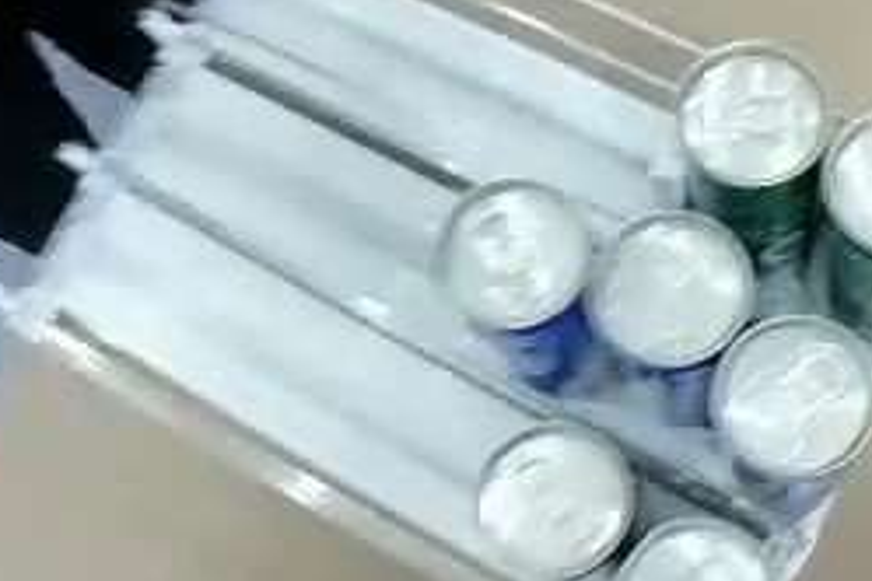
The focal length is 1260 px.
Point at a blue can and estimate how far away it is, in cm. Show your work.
Pixel: (670, 292)
Opposite edges: (637, 379), (702, 216)
Size in pixels = sqrt((702 - 637)**2 + (379 - 216)**2) = 175 px
Actual size ~ 5.6 cm
Distance = focal length * actual size / size in pixels = 1260 * 5.6 / 175 = 40.3 cm
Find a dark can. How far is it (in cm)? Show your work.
Pixel: (516, 239)
Opposite edges: (446, 285), (586, 285)
Size in pixels = 586 - 446 = 140 px
Actual size ~ 4.6 cm
Distance = focal length * actual size / size in pixels = 1260 * 4.6 / 140 = 41.4 cm
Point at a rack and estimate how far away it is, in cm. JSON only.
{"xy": [365, 71], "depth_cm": 56.7}
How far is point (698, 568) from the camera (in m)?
0.397
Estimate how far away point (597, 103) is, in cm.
55.4
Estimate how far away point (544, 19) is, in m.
0.570
